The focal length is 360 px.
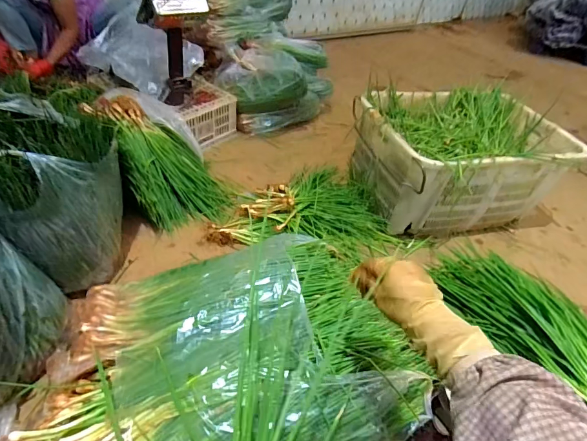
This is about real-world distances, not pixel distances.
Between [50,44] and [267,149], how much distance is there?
43.05 inches

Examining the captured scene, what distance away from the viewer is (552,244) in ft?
4.617

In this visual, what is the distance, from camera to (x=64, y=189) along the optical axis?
795 millimetres

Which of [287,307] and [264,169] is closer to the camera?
[287,307]

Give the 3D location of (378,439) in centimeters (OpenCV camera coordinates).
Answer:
(13.4, 35.0, 59.4)

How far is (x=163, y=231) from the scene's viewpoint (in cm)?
119.6

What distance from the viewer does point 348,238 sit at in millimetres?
1253

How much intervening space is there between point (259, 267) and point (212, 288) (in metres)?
0.096

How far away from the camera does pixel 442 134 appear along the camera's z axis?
1360 mm

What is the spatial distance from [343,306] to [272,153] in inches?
42.34

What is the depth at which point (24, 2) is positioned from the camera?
4.813 ft

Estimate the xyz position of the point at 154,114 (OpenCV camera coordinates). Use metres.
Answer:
(-0.508, -0.387, 1.304)

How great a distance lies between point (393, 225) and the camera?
4.160 ft

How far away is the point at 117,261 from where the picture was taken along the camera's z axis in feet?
3.431

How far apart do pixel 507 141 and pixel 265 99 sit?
96.9 centimetres

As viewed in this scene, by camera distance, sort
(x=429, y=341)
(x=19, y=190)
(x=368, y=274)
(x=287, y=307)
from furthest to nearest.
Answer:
(x=19, y=190)
(x=287, y=307)
(x=368, y=274)
(x=429, y=341)

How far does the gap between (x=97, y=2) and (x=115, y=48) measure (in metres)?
0.664

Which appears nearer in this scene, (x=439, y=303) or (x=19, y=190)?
(x=439, y=303)

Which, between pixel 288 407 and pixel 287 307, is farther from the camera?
pixel 287 307

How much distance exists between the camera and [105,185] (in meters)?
0.929

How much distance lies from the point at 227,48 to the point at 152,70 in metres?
0.481

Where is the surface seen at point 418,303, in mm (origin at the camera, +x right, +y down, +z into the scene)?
(133, 89, 400)

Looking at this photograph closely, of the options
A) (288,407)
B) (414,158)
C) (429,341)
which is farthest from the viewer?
(414,158)
